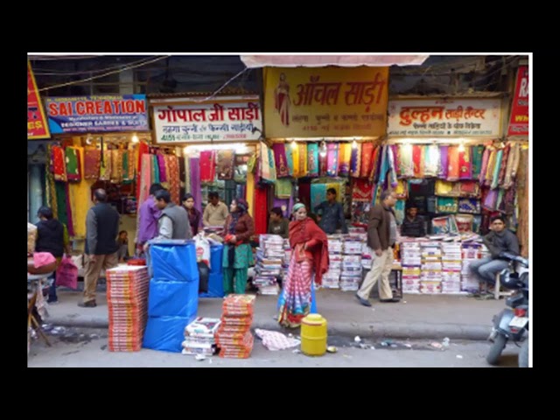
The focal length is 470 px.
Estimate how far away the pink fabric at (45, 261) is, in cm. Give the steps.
Edges: (33, 259), (56, 259)
True size ≈ 27.2 cm
Apparent size = 56 - 33 = 23 px
Depth = focal length · true size / apparent size = 470 · 27.2 / 23 = 555.8 cm
